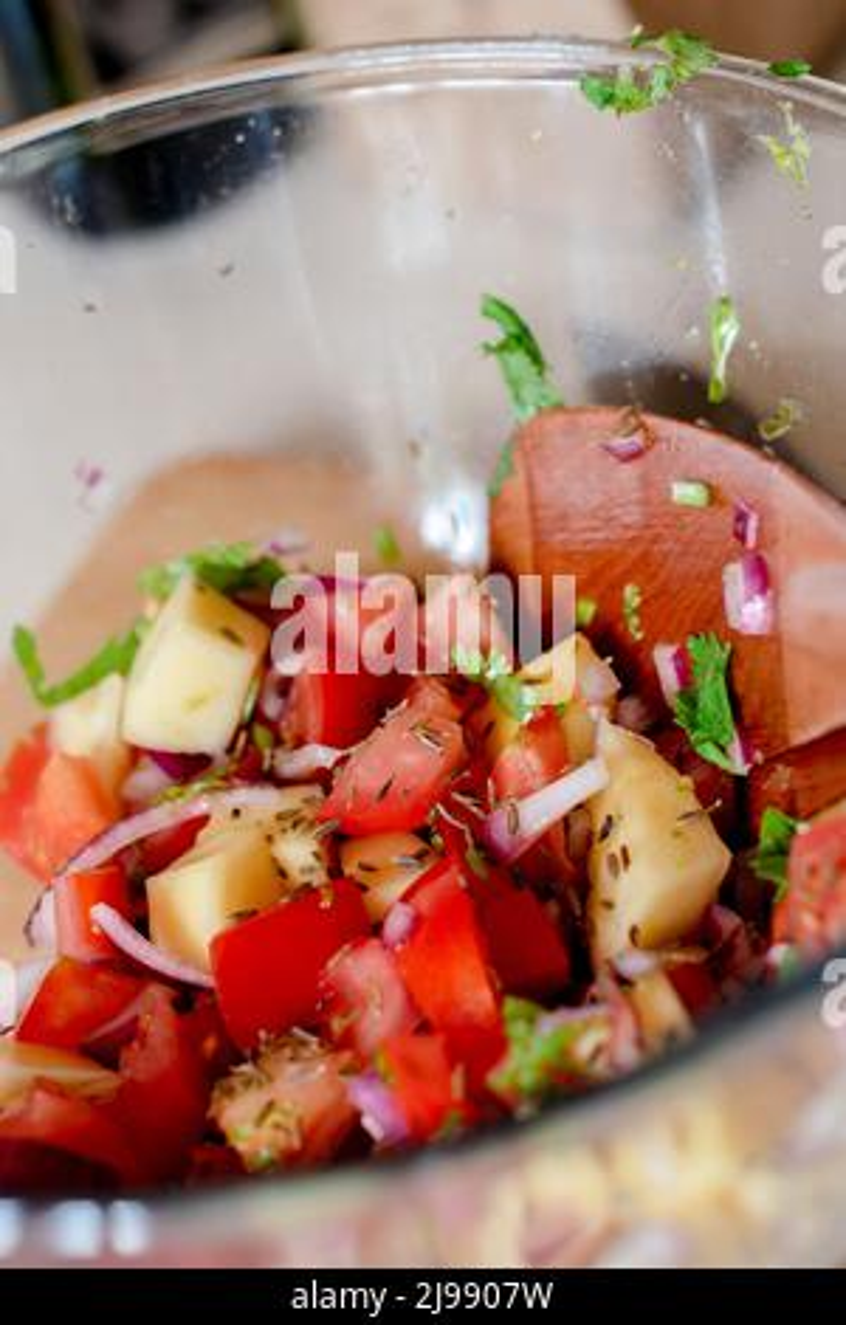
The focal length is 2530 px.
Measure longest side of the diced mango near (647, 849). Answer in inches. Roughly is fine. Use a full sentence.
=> The span of the diced mango near (647, 849) along its longest direction is 1 in.
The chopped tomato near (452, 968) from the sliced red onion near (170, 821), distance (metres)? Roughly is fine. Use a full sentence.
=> The segment joining the chopped tomato near (452, 968) and the sliced red onion near (170, 821) has a length of 0.06 m.
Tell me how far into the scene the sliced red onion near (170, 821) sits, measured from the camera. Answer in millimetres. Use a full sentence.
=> The depth of the sliced red onion near (170, 821) is 321 mm.
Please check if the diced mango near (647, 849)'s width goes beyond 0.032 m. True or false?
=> false
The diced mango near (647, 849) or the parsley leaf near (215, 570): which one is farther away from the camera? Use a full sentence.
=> Between the parsley leaf near (215, 570) and the diced mango near (647, 849), the one that lies farther from the camera is the parsley leaf.
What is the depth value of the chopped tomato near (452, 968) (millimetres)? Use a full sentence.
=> In camera coordinates, the chopped tomato near (452, 968) has a depth of 274 mm.
